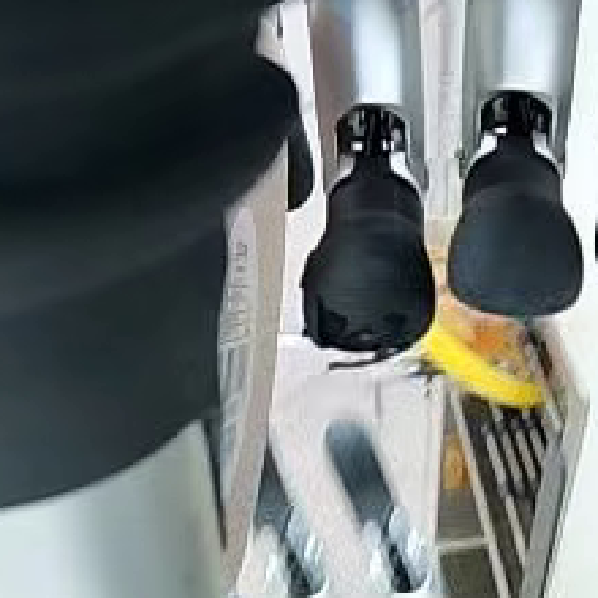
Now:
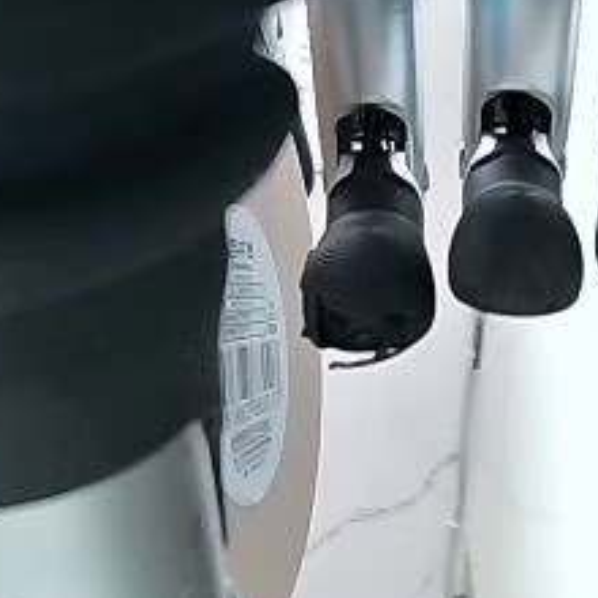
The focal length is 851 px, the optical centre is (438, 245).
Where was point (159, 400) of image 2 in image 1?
on the gripper
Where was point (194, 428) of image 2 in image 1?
on the gripper
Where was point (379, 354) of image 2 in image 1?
on the gripper
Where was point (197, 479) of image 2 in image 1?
on the gripper
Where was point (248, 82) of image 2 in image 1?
on the gripper
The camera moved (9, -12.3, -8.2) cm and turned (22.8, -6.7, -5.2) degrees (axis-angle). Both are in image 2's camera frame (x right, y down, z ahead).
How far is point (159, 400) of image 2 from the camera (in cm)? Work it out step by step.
Same point in image 1: it moves with the camera, so can't triangulate
Depth by eye: about 6.1 cm
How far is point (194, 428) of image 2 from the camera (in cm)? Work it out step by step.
Same point in image 1: it moves with the camera, so can't triangulate
Depth by eye: about 6.5 cm
